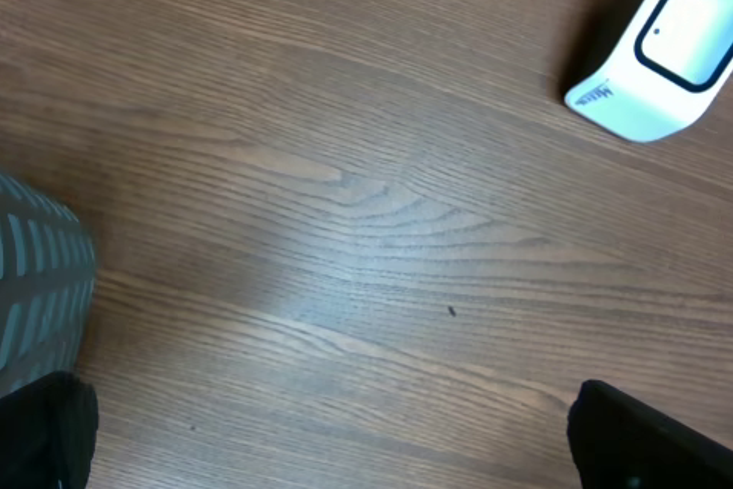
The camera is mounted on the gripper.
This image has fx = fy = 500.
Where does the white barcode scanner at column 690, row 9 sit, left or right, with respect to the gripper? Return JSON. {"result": "right"}
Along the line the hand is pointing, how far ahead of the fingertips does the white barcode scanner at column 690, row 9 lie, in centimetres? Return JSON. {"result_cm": 31.9}
